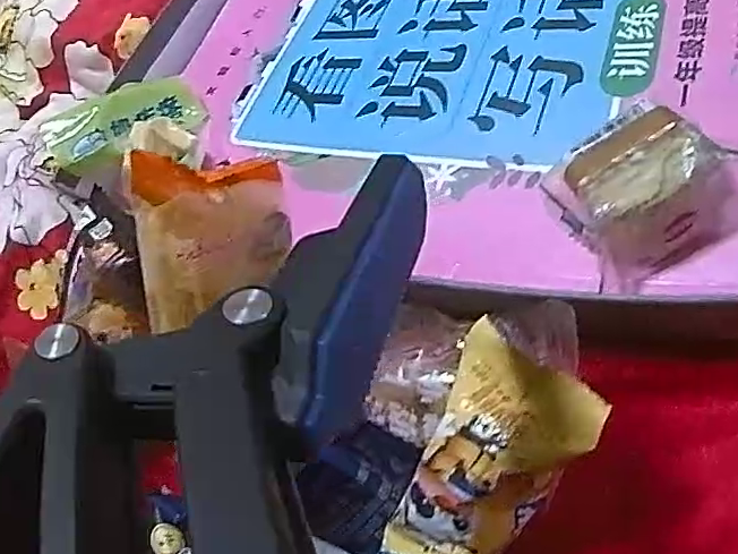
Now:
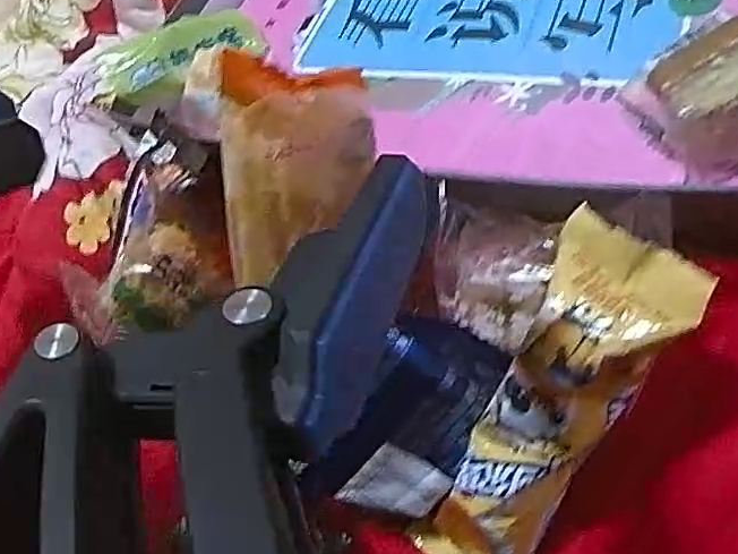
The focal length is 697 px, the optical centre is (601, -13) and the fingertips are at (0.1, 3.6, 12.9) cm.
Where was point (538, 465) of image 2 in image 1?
out of view
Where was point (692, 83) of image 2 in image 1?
[609, 179]
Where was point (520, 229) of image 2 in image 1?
[434, 327]
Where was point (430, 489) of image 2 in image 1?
out of view
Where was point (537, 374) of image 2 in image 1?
[438, 484]
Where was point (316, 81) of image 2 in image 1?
[229, 176]
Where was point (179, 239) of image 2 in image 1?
[115, 318]
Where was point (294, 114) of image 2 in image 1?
[205, 213]
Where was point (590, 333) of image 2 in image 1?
[488, 449]
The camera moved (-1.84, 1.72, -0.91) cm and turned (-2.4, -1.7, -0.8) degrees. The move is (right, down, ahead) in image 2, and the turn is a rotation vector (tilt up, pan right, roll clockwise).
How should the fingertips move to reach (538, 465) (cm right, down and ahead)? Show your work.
Same point in image 1: out of view, so can't triangulate
Estimated depth ≈ 12.7 cm
Right of the camera ≈ -1.4 cm
Down from the camera ≈ 10.6 cm
From the fingertips = (right, down, depth) − fingertips = (-1.4, 10.6, 12.7) − (0.1, 3.6, 12.9) = (-1.5, 7.0, -0.2) cm
If I closed now, would that point be between the fingertips? no
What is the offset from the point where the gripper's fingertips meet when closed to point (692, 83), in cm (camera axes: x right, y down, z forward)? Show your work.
Same point in image 1: (609, 179)
Lens distortion: small
Without the rotation = (609, 179) rotated by (2.4, 1.7, 0.8) degrees = (627, 148)
Parallax in x = 627 − 692 = -65 px
Pixels from centre = 627 − 601 = 26 px
Depth = (focal length × move right − pixels from centre × move ahead) / parallax = (697 × (-1.84) − 26 × (-0.91)) / (-65) = (-1282.48 − (-23.66)) / (-65) = -1258.82 / (-65) = 19.4 cm
Right of the camera = (x − centre x) × depth / focal length = (692 − 601) × 19.4 / 697 = 2.5 cm
Down from the camera = (y − centre y) × depth / focal length = (83 − (-13)) × 19.4 / 697 = 2.7 cm
From the fingertips = (right, down, depth) − fingertips = (2.5, 2.7, 19.4) − (0.1, 3.6, 12.9) = (2.4, -0.9, 6.5) cm
If I closed now, would that point be between the fingertips? no
